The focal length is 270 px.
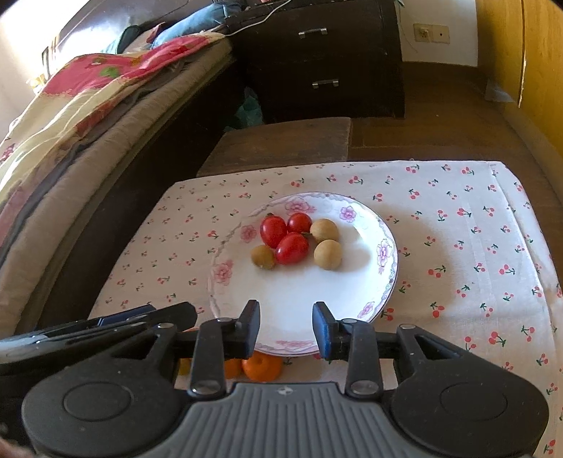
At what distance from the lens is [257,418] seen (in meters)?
0.045

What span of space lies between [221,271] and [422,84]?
1269mm

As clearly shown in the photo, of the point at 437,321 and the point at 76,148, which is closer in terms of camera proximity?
the point at 437,321

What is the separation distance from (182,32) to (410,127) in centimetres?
89.1

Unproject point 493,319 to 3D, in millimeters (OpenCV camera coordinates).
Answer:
(189, 77, 174)

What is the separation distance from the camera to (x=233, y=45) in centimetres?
77.0

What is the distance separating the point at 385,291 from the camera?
0.655 ft

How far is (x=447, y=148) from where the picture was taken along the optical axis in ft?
2.339

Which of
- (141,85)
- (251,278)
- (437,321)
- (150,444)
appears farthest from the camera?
(141,85)

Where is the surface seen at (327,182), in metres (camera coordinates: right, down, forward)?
(0.061, -0.061, 0.350)

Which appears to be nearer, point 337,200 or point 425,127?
point 337,200

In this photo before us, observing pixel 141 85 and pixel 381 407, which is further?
pixel 141 85

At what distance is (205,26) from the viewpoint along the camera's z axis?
0.719 meters

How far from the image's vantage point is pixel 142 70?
0.460 m

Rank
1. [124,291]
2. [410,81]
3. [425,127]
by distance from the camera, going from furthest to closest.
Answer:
[410,81], [425,127], [124,291]

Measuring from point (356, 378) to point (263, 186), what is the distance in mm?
348

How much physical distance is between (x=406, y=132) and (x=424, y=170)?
1.988ft

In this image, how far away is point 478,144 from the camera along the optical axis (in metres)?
0.691

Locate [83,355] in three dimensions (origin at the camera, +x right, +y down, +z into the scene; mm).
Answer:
(-81, 50, 79)

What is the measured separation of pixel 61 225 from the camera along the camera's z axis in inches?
12.05

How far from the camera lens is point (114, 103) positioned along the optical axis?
411mm

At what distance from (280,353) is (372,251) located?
13.0 cm

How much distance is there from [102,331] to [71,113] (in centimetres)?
53.7
